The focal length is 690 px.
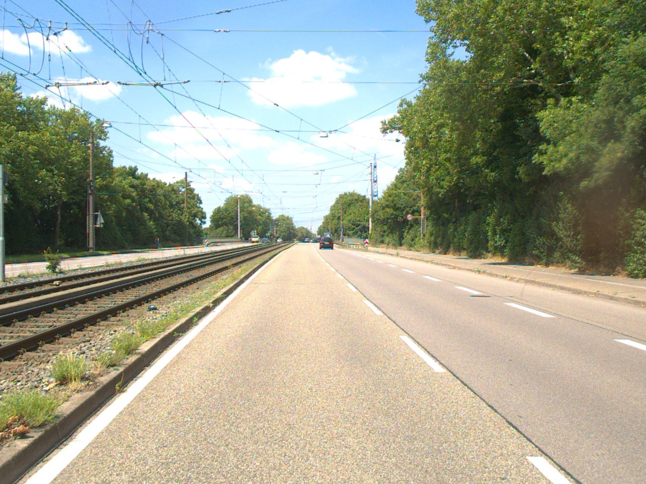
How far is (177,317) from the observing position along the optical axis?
457 inches

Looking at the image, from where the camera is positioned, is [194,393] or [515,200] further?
[515,200]

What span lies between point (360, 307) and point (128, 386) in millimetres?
8519

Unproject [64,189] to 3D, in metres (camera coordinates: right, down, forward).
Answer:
(-25.84, -4.96, 68.54)

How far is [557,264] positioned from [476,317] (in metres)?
20.8

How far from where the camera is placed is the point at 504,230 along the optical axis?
41.2 m

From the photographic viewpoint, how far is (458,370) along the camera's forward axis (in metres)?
8.07

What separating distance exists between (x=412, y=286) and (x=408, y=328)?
9.79 metres

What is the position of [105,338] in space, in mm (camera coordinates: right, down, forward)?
(-2965, 1261, 9396)

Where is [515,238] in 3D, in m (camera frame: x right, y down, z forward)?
(10.80, -0.20, 38.83)

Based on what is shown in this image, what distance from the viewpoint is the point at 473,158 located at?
4123 cm

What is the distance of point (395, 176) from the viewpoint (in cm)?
7931

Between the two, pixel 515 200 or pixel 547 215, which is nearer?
pixel 547 215

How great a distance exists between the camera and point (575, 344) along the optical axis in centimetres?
1038

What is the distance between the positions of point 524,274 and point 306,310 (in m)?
14.9

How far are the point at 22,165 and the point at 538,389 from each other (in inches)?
2238

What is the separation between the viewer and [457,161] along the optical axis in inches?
1721

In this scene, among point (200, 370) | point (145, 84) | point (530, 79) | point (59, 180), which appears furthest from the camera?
point (59, 180)

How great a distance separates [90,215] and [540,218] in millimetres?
56392

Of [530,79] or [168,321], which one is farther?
[530,79]

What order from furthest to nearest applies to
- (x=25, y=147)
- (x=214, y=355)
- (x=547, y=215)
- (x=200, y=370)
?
(x=25, y=147) > (x=547, y=215) > (x=214, y=355) > (x=200, y=370)

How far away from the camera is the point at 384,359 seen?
8665 millimetres

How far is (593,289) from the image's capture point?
20280 millimetres
